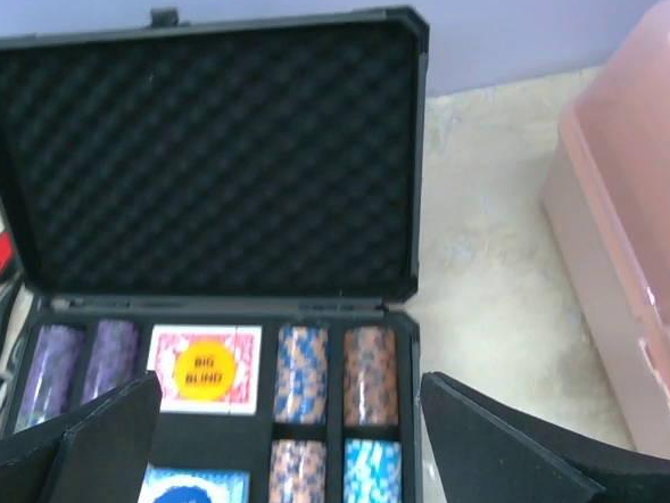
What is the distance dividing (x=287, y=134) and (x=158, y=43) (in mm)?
107

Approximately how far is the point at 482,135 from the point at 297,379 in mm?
312

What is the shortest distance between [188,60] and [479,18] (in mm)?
267

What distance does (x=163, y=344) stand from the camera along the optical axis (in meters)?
0.39

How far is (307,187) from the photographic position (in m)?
0.38

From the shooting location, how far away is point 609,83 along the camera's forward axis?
1.067 ft

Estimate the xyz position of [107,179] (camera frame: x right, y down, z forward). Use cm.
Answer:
(-18.2, -5.8, 38.1)

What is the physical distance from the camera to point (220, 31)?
1.026ft

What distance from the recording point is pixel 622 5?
18.41 inches

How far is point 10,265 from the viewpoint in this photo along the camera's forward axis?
0.47 metres

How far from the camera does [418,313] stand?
1.450 feet

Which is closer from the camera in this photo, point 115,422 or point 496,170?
point 115,422

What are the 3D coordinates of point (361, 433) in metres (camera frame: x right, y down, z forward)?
(0.018, 0.127, 0.347)

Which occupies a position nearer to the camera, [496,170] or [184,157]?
[184,157]

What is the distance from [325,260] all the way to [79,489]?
0.32 meters

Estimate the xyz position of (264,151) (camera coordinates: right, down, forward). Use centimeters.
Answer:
(-5.3, -7.4, 36.6)

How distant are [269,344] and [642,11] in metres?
0.46

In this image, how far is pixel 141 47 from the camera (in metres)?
0.33

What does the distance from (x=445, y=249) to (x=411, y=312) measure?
68 mm

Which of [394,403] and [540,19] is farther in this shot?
[540,19]

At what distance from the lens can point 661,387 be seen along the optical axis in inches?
12.04

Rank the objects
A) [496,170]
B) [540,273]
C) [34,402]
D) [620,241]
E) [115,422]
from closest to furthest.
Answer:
[115,422] < [620,241] < [34,402] < [540,273] < [496,170]

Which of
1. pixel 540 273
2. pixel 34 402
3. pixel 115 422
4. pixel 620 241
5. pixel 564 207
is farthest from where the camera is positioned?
pixel 540 273
